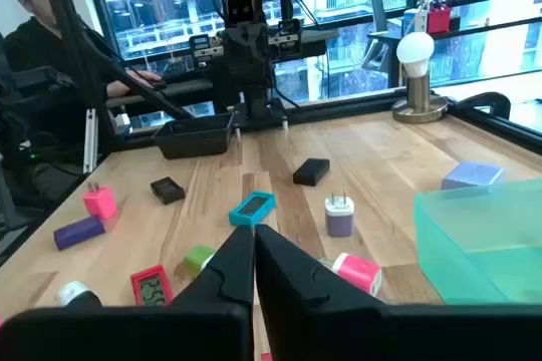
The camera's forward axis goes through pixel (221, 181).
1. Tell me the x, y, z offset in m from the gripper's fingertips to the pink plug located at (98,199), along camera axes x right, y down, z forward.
-0.199, 0.010, 0.365
